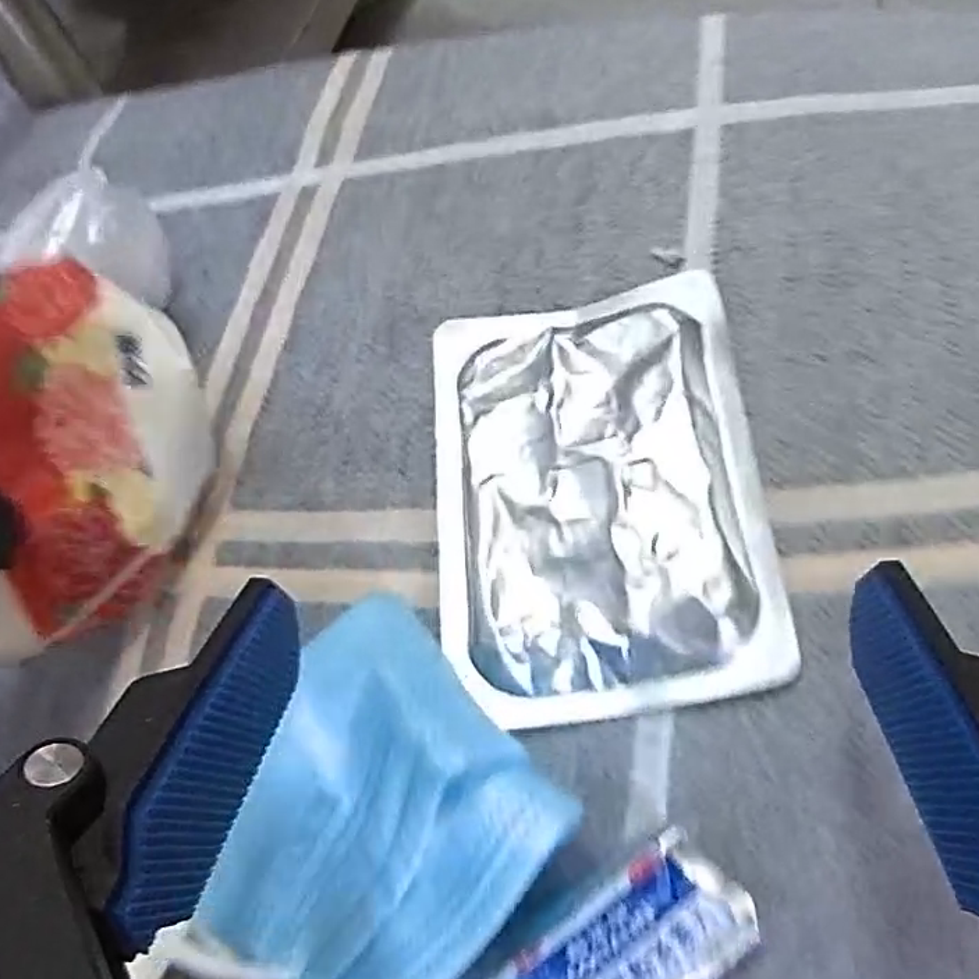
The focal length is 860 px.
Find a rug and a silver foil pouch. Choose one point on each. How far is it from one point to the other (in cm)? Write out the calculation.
Rug: pixel (926, 224), depth ≈ 19.6 cm
Silver foil pouch: pixel (606, 517), depth ≈ 17.6 cm
Gap across the image ≈ 10.3 cm
Depth gap = 19.6 - 17.6 = 2.0 cm
Total distance = √(gap across the image² + depth gap²) = √(10.3² + 2.0²) = 10.5 cm
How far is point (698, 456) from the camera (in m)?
0.178
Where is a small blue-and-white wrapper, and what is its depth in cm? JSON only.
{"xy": [606, 976], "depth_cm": 11.7}
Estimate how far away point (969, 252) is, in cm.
18.9
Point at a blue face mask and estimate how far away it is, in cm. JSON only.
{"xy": [383, 851], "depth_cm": 11.8}
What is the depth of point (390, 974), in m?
0.112
